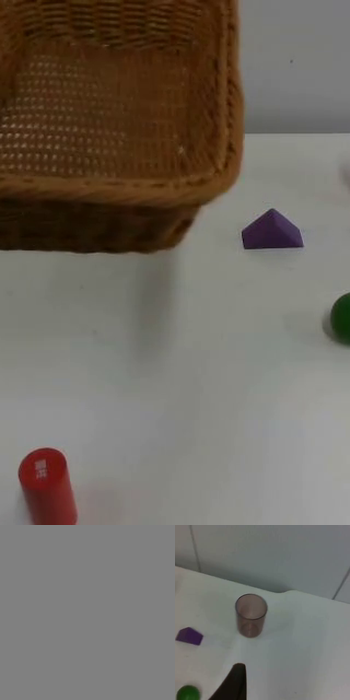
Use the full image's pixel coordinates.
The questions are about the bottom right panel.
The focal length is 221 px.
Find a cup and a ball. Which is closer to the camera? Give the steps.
Cup: pixel (251, 615), depth ≈ 53.8 cm
Ball: pixel (188, 693), depth ≈ 42.4 cm
Depths: 42.4 < 53.8
Closer to the camera: ball
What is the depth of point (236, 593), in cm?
62.7
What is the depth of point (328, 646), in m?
0.549
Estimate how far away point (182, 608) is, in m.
0.582
